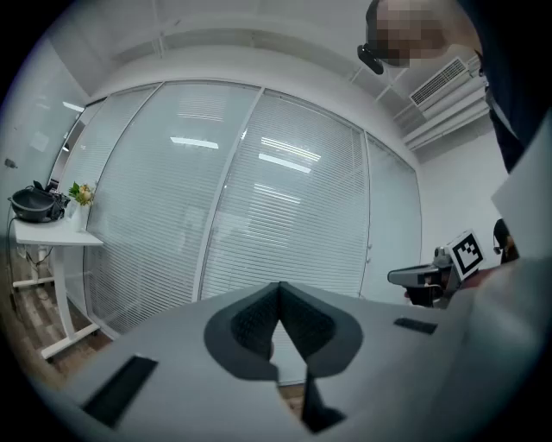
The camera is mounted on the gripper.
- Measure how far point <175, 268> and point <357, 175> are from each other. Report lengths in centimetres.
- 128.2 cm.
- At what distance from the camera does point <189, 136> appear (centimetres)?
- 60.2 cm.
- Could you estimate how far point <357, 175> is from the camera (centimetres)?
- 85.2 cm.
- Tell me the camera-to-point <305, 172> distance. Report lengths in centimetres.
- 74.8 cm.
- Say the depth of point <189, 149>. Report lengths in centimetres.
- 59.8 cm.
